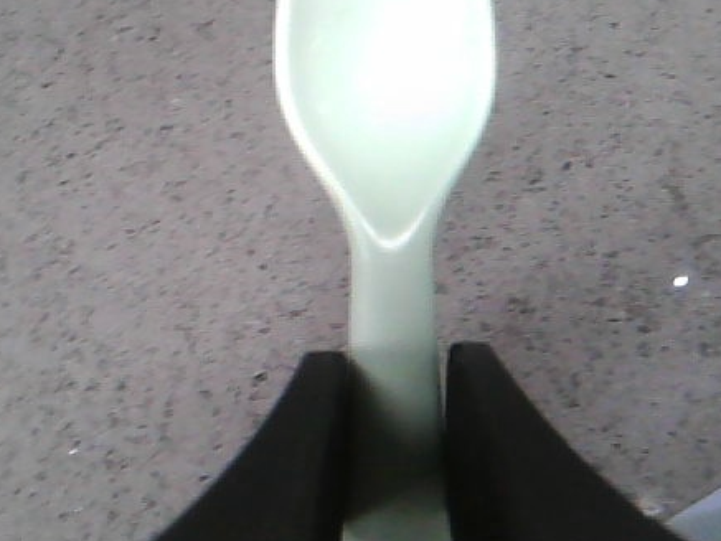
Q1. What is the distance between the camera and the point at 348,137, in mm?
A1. Around 113 millimetres.

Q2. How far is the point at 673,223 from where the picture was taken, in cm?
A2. 27.2 centimetres from the camera.

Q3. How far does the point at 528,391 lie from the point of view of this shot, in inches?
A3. 10.4 inches.

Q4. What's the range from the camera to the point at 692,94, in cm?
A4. 28.4 centimetres from the camera.

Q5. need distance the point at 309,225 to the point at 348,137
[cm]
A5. They're about 17.9 centimetres apart.

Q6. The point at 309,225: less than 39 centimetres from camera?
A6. yep

